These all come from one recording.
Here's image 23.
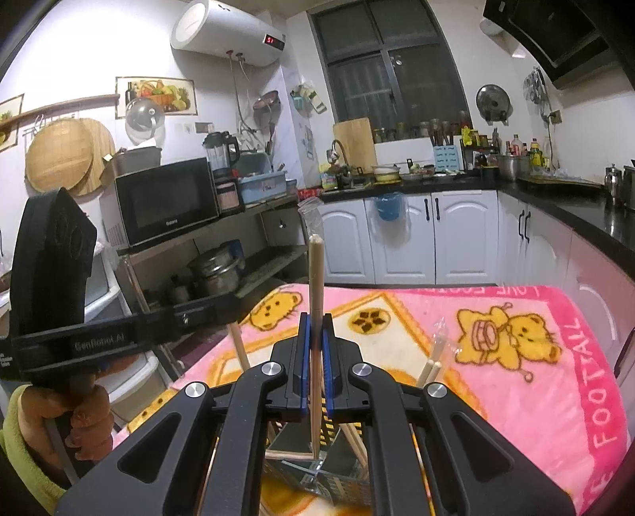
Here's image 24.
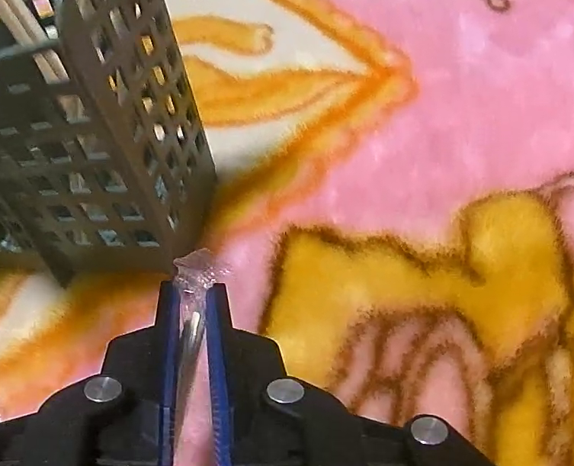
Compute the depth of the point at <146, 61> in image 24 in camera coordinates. 0.5 ft
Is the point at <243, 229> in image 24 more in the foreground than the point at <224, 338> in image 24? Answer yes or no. No
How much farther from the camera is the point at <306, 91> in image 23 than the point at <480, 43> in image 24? 4.8 ft
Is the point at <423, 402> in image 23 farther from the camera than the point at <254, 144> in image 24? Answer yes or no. No
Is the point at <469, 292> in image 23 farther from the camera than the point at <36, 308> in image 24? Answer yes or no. Yes
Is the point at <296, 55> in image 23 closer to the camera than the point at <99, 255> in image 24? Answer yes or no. No
